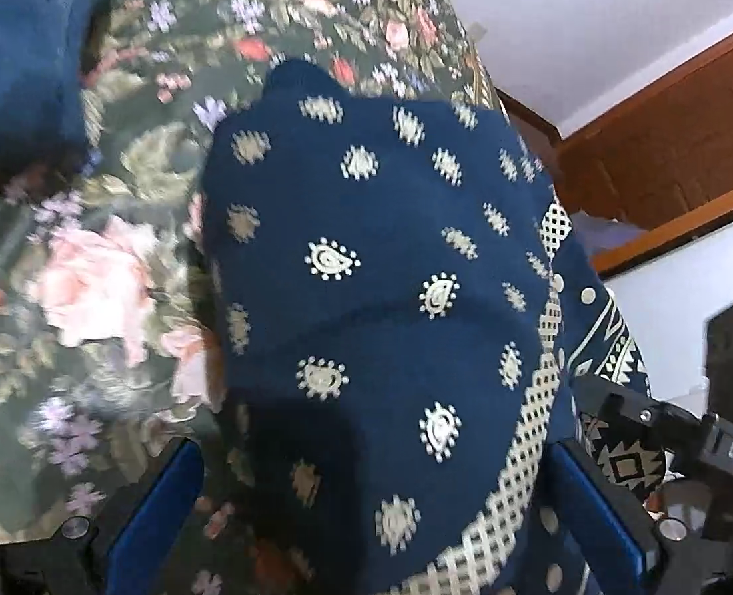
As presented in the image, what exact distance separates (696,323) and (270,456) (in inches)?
47.34

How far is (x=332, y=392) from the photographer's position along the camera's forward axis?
89 millimetres

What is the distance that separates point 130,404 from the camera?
0.412 feet

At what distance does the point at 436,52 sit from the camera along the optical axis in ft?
1.36

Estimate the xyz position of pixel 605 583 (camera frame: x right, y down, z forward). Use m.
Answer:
(0.052, 0.061, 0.061)

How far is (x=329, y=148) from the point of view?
0.346ft

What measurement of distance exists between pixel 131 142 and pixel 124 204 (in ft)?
0.12

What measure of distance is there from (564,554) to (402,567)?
52mm

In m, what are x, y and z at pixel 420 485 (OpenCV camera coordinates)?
(0.012, 0.041, 0.082)

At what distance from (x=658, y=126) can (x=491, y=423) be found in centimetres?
211.0

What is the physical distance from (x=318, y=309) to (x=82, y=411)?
9.7 centimetres

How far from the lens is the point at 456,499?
0.08 meters

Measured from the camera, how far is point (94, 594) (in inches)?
1.70

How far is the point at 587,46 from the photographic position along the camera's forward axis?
1400 millimetres

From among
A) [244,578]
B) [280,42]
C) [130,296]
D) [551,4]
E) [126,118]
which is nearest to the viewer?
[244,578]

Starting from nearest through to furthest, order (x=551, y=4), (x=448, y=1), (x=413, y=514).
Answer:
(x=413, y=514), (x=448, y=1), (x=551, y=4)

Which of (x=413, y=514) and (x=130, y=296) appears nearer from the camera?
(x=413, y=514)

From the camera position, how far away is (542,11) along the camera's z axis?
124.4 cm

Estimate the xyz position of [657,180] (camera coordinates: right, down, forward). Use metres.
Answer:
(1.329, -0.567, 1.484)

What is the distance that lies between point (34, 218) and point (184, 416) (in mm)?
107

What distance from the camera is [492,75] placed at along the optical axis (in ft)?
5.33

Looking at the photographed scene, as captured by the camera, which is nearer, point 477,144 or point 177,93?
point 477,144

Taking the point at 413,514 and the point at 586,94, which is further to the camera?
the point at 586,94
